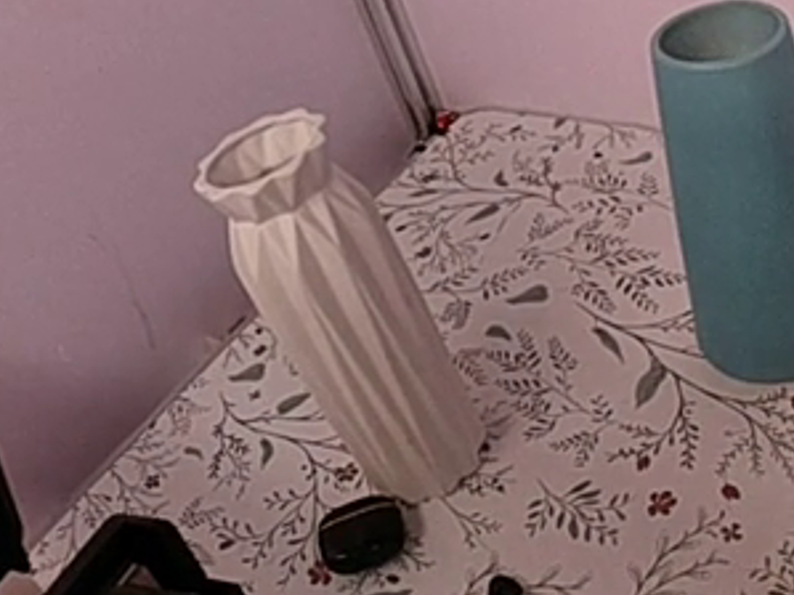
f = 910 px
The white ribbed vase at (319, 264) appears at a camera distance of 43 centimeters.
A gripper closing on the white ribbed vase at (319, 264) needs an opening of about 8 centimeters.
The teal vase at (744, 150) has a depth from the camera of 43 centimeters.
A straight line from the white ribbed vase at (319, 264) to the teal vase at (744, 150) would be 21 centimeters long.
